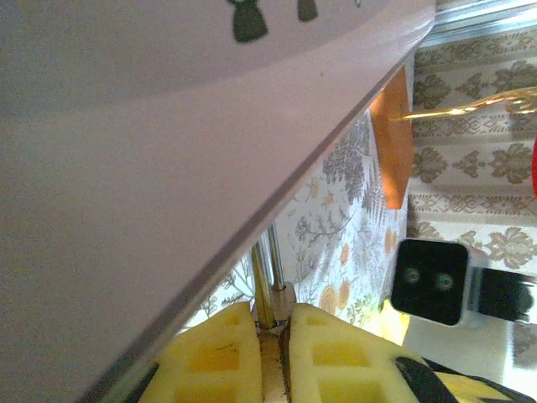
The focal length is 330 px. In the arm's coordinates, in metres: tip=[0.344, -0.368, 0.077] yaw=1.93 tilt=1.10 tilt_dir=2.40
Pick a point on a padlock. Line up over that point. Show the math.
Padlock: at (282, 300)
Going straight down, the gripper lands at: (143, 292)
Offset right in the image ≈ -0.003 m
Offset up in the image ≈ 0.007 m, after correcting for the viewing angle (in raw pixels, the point is below the landing spot)
Image right, in the arm's axes = (cos(yaw), sin(yaw)) = (cos(1.93), sin(1.93)) = (-0.352, 0.936)
Image up, in the arm's axes = (-sin(yaw), cos(yaw)) = (-0.936, -0.352)
Move = offset right × image right + offset up × image up = -0.003 × (-0.352, 0.936) + 0.007 × (-0.936, -0.352) = (-0.005, -0.005) m
Target = tip + move = (0.344, -0.368) + (-0.005, -0.005) = (0.339, -0.373) m
Distance to move = √((-0.005)² + (-0.005)²) = 0.007 m
Lined up to begin with (within 0.02 m)? 0.007 < 0.02, so yes
